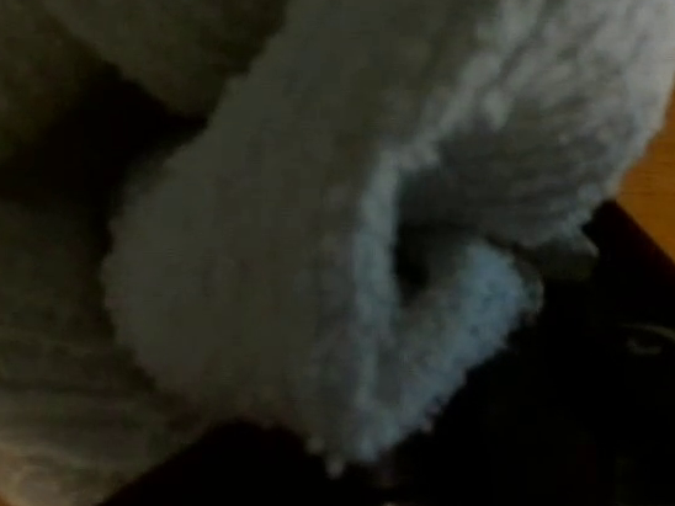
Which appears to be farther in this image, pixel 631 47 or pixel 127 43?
pixel 127 43

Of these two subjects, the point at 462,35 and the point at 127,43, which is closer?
the point at 462,35

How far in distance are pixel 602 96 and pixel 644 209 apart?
17.6 cm

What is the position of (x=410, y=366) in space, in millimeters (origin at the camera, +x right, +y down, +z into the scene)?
(8, 13, 105)

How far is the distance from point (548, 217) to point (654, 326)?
0.097 ft

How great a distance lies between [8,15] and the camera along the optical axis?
12.2 cm

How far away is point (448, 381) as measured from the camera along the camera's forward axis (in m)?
0.109

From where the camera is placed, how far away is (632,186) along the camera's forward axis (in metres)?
0.264

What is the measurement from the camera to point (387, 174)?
3.84 inches

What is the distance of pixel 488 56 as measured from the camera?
94mm

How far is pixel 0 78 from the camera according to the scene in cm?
12.5

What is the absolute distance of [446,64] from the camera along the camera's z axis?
0.308 feet

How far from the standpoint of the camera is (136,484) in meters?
0.100

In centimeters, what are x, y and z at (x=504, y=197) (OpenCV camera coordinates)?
(2.0, -0.7, 10.9)

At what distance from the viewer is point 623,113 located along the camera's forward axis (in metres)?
0.103

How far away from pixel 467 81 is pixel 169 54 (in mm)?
44

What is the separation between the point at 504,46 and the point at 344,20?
1.8cm

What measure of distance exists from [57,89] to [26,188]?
0.055 feet

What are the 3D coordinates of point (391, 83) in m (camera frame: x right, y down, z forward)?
(0.006, -0.018, 0.096)

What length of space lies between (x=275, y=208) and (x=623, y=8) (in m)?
0.044
